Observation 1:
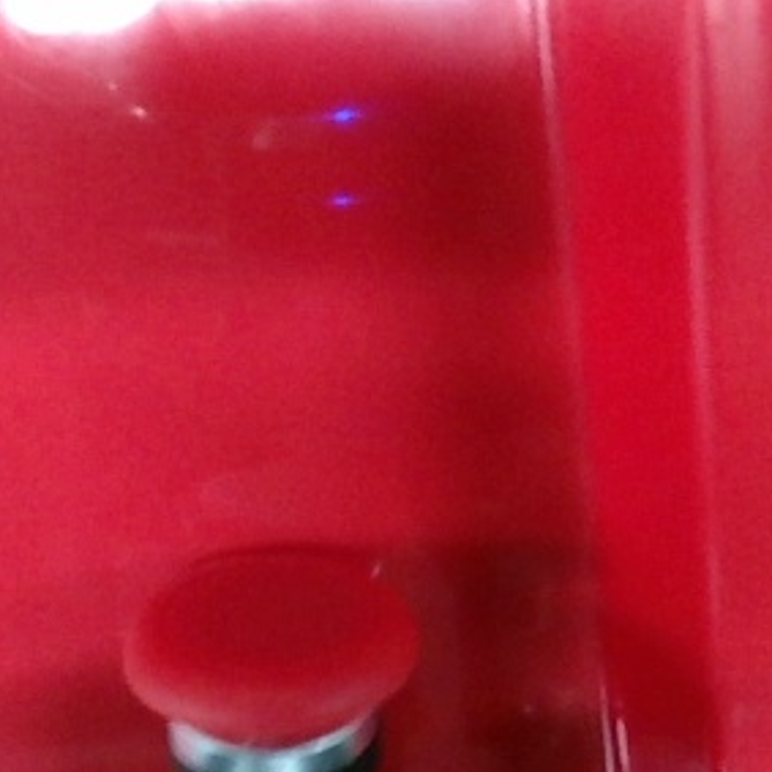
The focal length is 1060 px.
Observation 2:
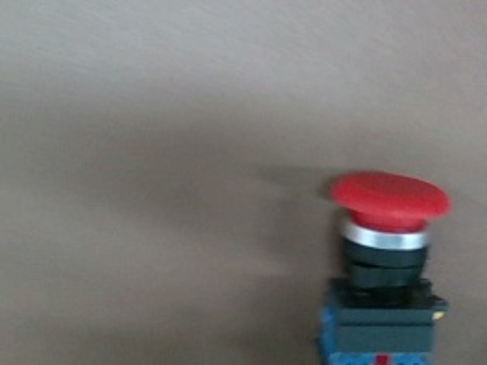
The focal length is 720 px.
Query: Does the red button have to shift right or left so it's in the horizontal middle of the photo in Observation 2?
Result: Left
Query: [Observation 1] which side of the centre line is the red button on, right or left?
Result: Left
